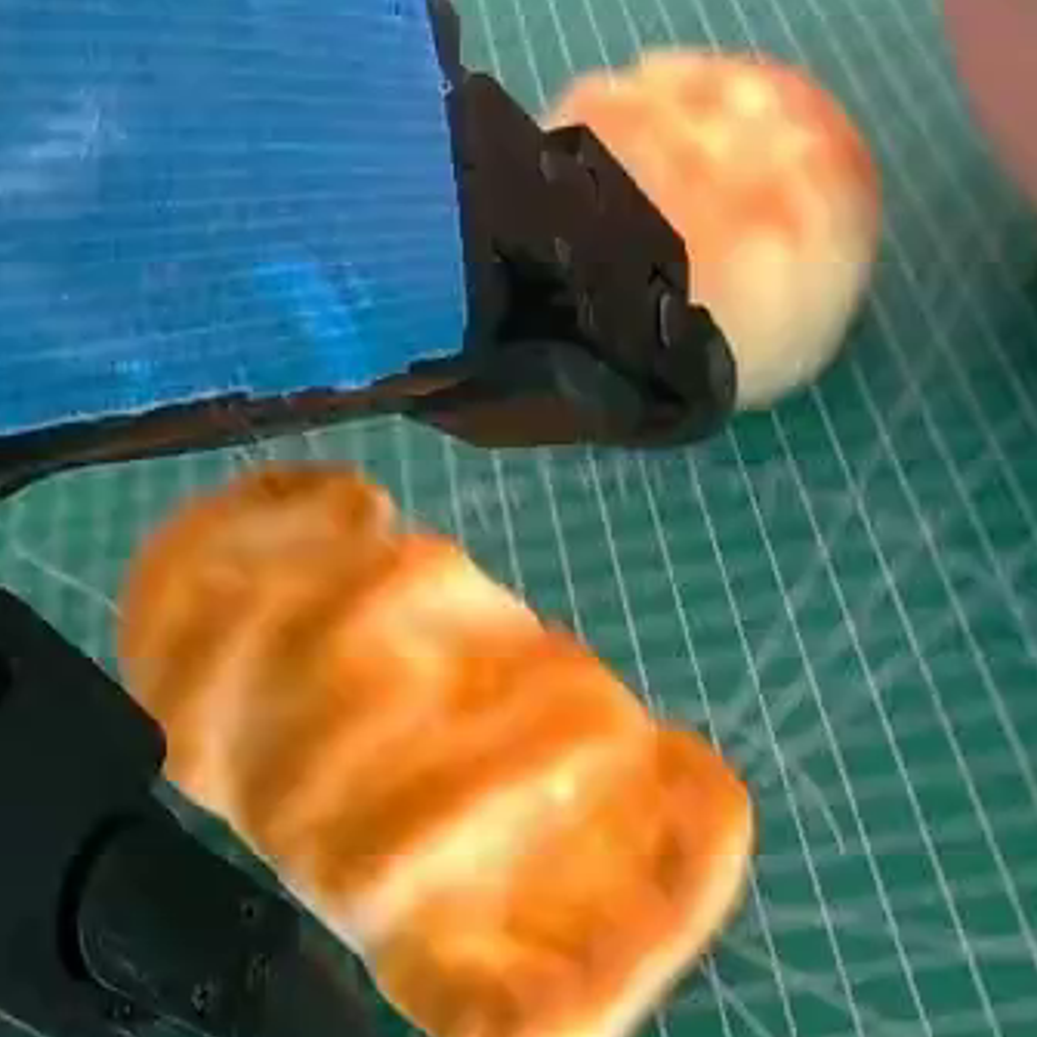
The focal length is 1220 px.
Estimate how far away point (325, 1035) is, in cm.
10.7
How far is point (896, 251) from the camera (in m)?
0.266
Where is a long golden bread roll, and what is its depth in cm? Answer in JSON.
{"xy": [526, 850], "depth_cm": 16.6}
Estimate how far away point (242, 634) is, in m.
0.185
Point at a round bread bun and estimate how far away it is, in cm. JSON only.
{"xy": [739, 143], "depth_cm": 22.4}
